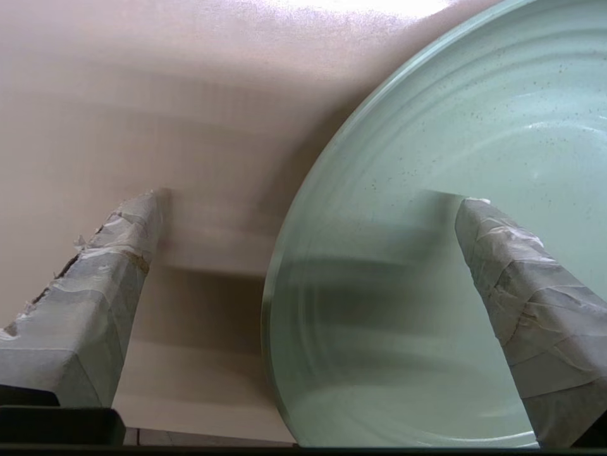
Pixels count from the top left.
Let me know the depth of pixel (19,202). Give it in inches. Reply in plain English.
The depth of pixel (19,202) is 5.4 inches.

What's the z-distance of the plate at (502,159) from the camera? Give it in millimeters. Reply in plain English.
The range from the camera to the plate at (502,159) is 151 millimeters.

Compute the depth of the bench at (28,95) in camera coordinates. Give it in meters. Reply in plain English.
Looking through the camera, the bench at (28,95) is about 0.125 meters away.

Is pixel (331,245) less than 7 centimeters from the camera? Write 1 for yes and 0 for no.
0

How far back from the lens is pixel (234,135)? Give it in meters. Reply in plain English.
From where the picture was taken, pixel (234,135) is about 0.139 meters away.

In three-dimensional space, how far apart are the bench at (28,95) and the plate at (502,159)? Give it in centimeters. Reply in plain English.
The segment joining the bench at (28,95) and the plate at (502,159) has a length of 16.1 centimeters.

